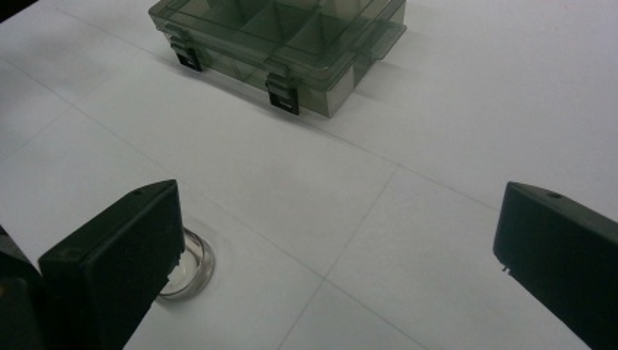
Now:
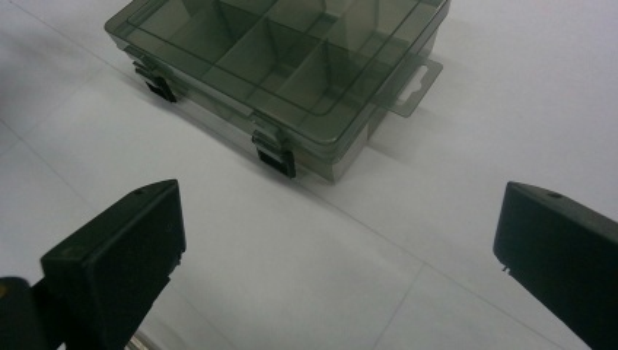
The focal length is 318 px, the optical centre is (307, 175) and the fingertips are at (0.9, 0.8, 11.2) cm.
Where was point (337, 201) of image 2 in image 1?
[331, 130]
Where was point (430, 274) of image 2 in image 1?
[402, 172]
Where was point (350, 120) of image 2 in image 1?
[338, 54]
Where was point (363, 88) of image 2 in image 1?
[348, 37]
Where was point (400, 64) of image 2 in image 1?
[374, 24]
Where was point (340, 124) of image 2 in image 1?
[331, 58]
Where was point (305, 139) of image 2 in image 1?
[305, 69]
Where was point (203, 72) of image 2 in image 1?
[229, 35]
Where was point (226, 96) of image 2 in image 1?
[247, 49]
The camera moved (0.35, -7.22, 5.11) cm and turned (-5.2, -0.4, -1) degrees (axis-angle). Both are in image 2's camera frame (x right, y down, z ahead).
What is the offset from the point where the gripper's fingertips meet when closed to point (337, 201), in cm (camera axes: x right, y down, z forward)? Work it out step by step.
In image 1: (331, 130)
Lens distortion: small
With the camera's turn undone = (331, 130) rotated by (5.2, 0.4, 1) degrees = (335, 101)
Shift in y = 101 - 201 = -100 px
Pixels from centre = 101 - 175 = -74 px
Depth = (focal length * move down - pixels from centre * move ahead) / shift = (318 * (-7.22) - (-74) * 5.11) / (-100) = (-2295.96 - (-378.14)) / (-100) = -1917.82 / (-100) = 19.2 cm
Right of the camera = (x - centre x) * depth / focal length = (337 - 307) * 19.2 / 318 = 1.8 cm
Down from the camera = (y - centre y) * depth / focal length = (201 - 175) * 19.2 / 318 = 1.6 cm
From the fingertips = (right, down, depth) - fingertips = (1.8, 1.6, 19.2) - (0.9, 0.8, 11.2) = (0.9, 0.8, 8.0) cm
Between the fingers? no
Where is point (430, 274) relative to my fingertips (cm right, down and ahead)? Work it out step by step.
In image 1: (402, 172)
Lens distortion: small
With the camera's turn undone = (402, 172) rotated by (5.2, 0.4, 1) degrees = (405, 145)
Shift in y = 145 - 274 = -129 px
Pixels from centre = 145 - 175 = -30 px
Depth = (focal length * move down - pixels from centre * move ahead) / shift = (318 * (-7.22) - (-30) * 5.11) / (-129) = (-2295.96 - (-153.3)) / (-129) = -2142.66 / (-129) = 16.6 cm
Right of the camera = (x - centre x) * depth / focal length = (430 - 307) * 16.6 / 318 = 6.4 cm
Down from the camera = (y - centre y) * depth / focal length = (274 - 175) * 16.6 / 318 = 5.2 cm
From the fingertips = (right, down, depth) - fingertips = (6.4, 5.2, 16.6) - (0.9, 0.8, 11.2) = (5.5, 4.4, 5.4) cm
Between the fingers? no
